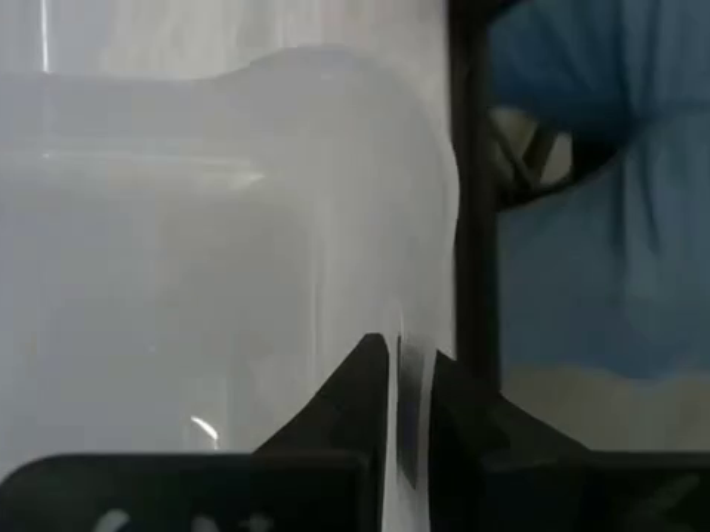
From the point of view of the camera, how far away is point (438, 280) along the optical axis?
0.646ft

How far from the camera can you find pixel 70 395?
0.483 ft

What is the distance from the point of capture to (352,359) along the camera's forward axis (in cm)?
8.9

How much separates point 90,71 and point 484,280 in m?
0.155

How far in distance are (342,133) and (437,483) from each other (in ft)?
0.457

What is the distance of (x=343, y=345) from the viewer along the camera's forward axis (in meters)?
0.185

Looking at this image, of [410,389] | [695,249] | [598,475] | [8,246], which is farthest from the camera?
[695,249]

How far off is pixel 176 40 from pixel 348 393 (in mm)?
139

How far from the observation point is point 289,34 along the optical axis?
6.70 inches

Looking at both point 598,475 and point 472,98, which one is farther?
point 472,98

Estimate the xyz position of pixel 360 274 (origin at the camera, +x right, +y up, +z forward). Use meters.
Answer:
(0.002, -0.003, 0.188)

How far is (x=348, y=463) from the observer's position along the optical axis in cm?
3.4

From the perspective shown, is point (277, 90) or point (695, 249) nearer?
point (277, 90)

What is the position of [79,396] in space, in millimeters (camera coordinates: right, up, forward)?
(-87, -41, 148)

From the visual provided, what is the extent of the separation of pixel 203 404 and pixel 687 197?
0.367 m

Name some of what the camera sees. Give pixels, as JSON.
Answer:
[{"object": "person", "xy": [654, 192]}]

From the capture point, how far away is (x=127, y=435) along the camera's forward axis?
15.2cm

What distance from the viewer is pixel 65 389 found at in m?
0.147
